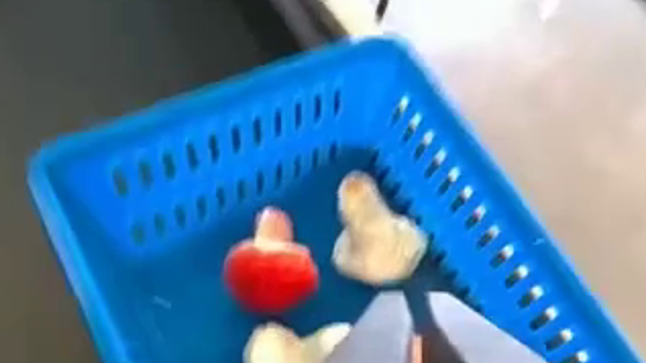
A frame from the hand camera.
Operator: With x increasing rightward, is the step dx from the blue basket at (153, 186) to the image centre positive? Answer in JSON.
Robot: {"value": "yes"}
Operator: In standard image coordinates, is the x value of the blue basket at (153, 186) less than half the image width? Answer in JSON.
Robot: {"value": "yes"}
